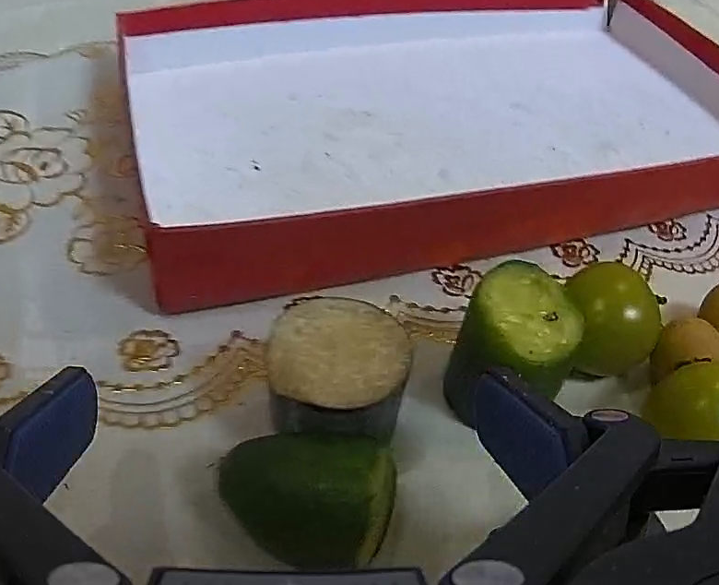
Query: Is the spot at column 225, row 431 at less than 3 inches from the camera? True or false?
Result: False
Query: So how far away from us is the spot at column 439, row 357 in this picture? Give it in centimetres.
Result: 21.2
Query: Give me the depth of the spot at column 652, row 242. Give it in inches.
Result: 10.5
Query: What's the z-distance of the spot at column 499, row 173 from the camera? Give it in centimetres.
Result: 28.9
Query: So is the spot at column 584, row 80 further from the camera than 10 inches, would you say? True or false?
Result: True
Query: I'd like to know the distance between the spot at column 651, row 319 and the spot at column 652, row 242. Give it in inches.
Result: 3.2
